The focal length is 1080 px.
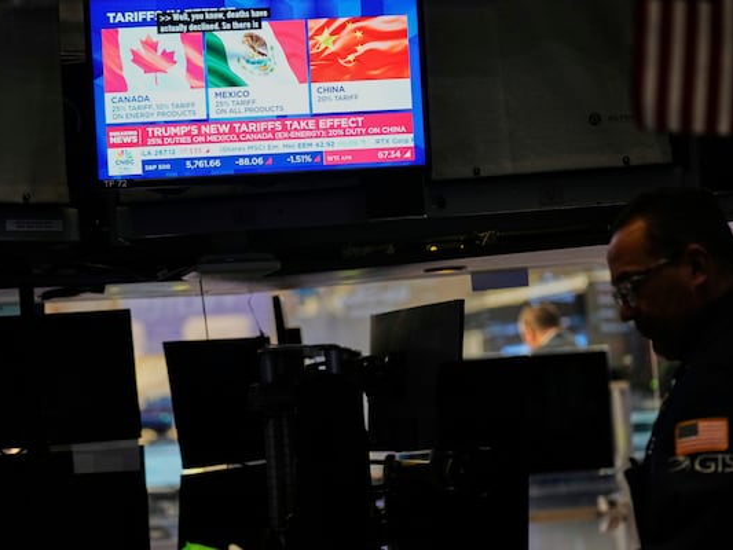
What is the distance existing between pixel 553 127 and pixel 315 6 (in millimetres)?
717

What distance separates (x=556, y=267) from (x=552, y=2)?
1.15 metres

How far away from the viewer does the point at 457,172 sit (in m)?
2.91

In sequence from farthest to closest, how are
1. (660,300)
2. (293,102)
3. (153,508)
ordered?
(153,508)
(293,102)
(660,300)

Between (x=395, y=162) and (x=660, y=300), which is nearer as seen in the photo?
(x=660, y=300)

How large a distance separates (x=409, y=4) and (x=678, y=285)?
124 cm

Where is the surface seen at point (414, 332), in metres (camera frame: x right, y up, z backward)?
(0.13, -0.15, -2.87)

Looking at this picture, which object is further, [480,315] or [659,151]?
[480,315]

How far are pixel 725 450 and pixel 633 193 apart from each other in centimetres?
132

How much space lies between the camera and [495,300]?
7948mm

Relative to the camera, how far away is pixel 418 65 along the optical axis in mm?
2863

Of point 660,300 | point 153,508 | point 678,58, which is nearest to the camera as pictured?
point 678,58

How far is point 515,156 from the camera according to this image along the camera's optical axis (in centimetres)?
289

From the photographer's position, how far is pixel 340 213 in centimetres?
300

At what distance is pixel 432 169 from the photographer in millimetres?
2898

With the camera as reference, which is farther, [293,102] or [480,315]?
[480,315]

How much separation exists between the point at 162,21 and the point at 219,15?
0.15m

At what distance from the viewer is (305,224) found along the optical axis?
300 centimetres

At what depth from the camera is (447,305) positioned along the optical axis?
2.75m

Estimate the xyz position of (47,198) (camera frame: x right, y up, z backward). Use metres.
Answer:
(-0.85, 0.20, -2.89)

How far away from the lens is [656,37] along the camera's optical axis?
1.42 m

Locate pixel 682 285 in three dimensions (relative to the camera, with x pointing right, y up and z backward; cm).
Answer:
(58, -2, -197)

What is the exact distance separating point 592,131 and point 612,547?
477cm
